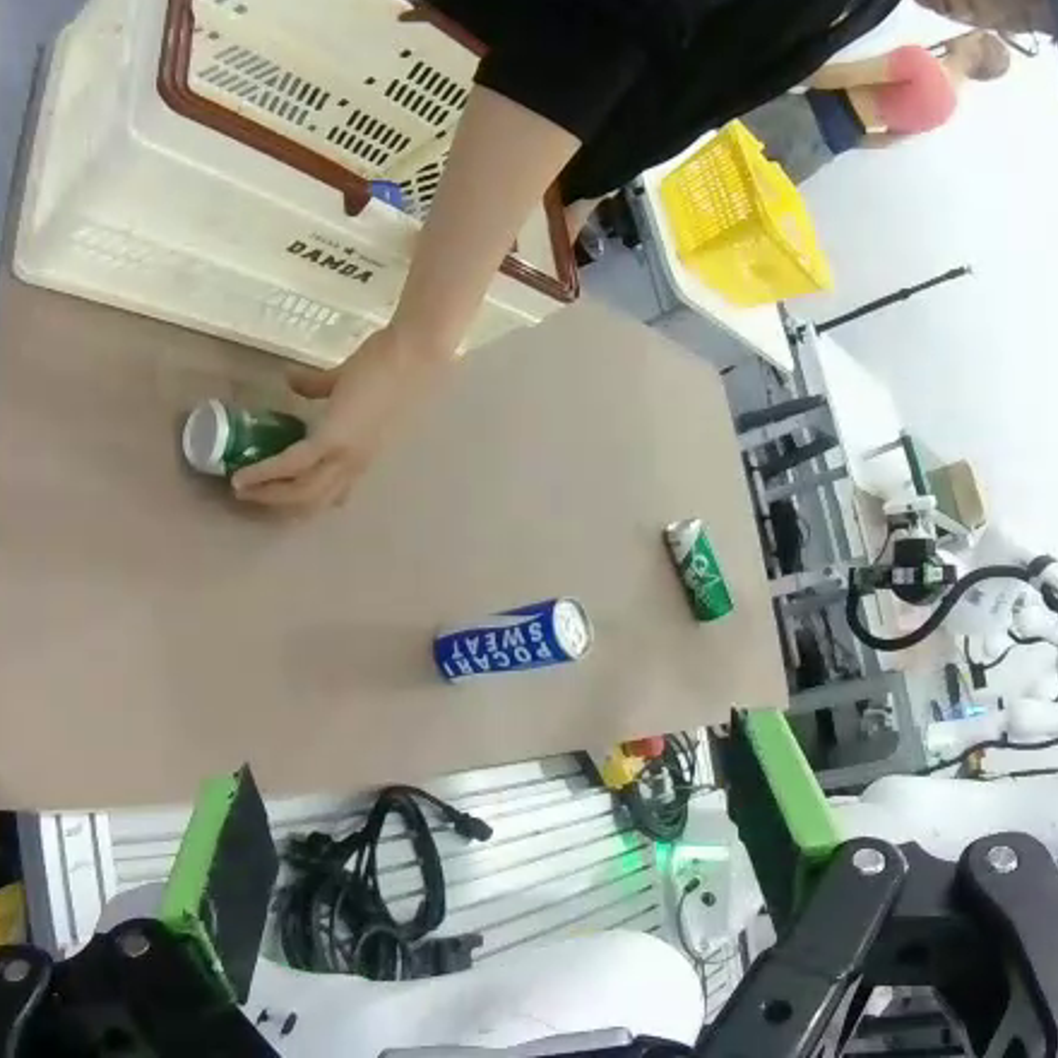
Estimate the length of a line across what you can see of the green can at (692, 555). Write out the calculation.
Real size ≈ 13.7 cm
Endpoints: (679, 520), (717, 618)
Apparent size = √((717 − 679)² + (618 − 520)²) = 105 px
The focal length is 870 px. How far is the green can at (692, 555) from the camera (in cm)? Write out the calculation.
Distance = focal length × real size / apparent size = 870 × 13.7 / 105 = 113.5 cm
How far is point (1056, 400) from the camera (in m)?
3.256
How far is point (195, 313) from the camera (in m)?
0.610
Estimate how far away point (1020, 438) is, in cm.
336.8
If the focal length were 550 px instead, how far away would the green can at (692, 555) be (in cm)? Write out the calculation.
Distance = focal length × real size / apparent size = 550 × 13.7 / 105 = 71.8 cm
